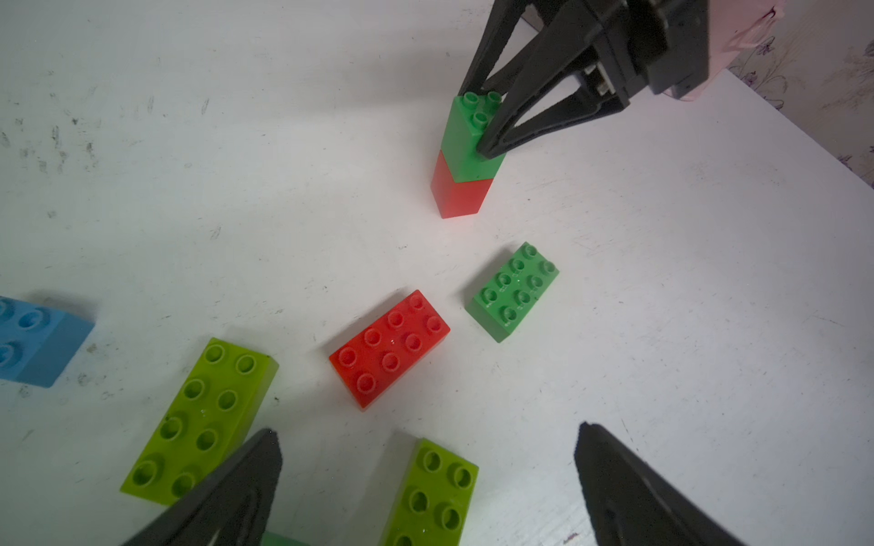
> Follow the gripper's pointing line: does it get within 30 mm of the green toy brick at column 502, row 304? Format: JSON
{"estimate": false}
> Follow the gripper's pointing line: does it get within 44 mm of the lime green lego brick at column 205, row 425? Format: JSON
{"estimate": false}
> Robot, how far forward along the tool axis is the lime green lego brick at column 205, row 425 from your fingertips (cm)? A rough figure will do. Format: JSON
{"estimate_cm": 3}
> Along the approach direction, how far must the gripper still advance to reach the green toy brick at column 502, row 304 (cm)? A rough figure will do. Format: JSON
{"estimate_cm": 10}
